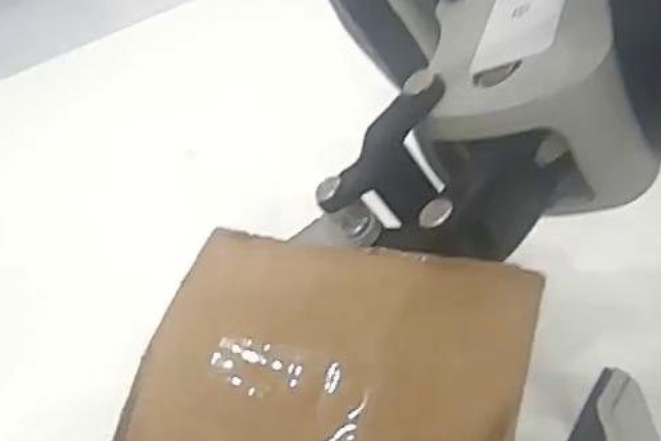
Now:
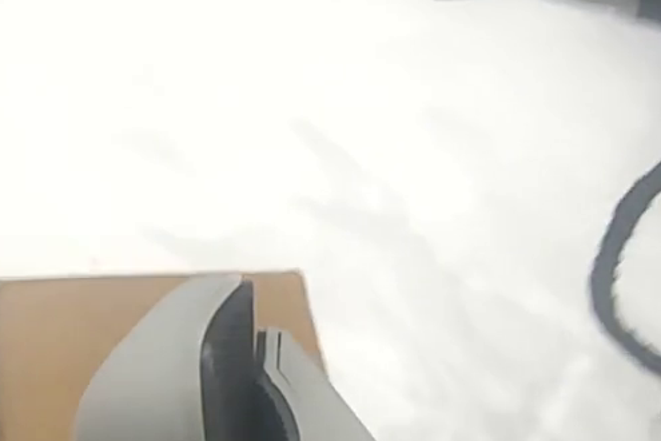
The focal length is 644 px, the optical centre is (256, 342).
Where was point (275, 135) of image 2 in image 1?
hidden
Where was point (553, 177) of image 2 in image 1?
out of view
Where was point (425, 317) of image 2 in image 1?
out of view
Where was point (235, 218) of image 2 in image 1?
hidden
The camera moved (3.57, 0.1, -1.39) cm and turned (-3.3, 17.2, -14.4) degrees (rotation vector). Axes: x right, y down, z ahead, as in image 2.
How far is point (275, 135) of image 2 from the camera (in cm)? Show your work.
Match in image 1: hidden, so can't triangulate
Estimated depth ≈ 34.1 cm
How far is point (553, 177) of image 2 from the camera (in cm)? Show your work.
Match in image 1: out of view, so can't triangulate
Estimated depth ≈ 37.3 cm
